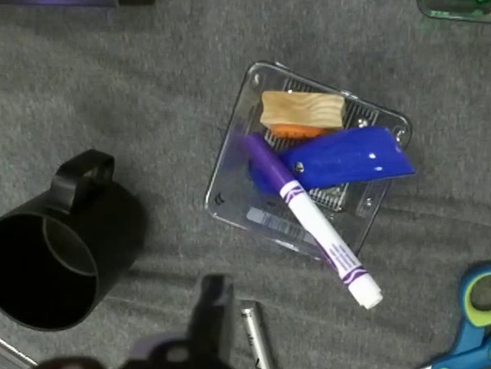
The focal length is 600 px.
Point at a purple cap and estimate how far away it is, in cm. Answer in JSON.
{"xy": [270, 166], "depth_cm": 38.0}
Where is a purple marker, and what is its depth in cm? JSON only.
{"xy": [360, 284], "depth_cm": 35.0}
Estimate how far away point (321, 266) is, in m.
0.460
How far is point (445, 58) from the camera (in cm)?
39.2
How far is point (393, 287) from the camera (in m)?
0.457
